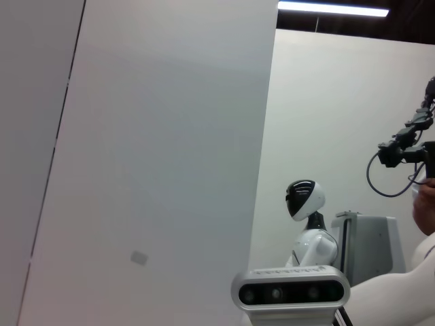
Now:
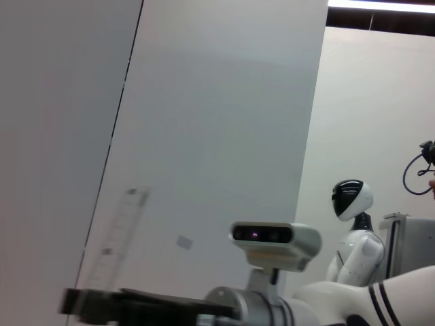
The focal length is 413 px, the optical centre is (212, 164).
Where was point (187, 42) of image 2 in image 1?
[135, 43]
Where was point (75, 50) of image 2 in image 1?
[9, 51]
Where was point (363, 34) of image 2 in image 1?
[312, 37]
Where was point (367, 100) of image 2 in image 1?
[317, 101]
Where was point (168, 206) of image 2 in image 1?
[119, 217]
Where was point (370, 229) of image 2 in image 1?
[323, 228]
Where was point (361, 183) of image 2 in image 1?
[313, 182]
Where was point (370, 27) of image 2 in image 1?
[316, 29]
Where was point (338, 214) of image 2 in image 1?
[292, 215]
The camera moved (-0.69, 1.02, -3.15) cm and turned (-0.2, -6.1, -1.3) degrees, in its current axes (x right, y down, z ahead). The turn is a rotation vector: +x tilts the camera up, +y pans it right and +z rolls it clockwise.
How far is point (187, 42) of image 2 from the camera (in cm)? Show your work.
Same point in image 1: (135, 43)
Lens distortion: small
Without the rotation = (135, 43) rotated by (0.2, 6.1, 1.3) degrees = (182, 42)
Parallax in x = 182 - 187 = -5 px, too small to triangulate
Depth by eye: about 87.6 cm
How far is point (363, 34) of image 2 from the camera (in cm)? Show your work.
Same point in image 1: (312, 37)
Lens distortion: small
Without the rotation = (312, 37) rotated by (0.2, 6.1, 1.3) degrees = (363, 34)
Parallax in x = 363 - 363 = 0 px, too small to triangulate
Depth by eye: about 290.8 cm
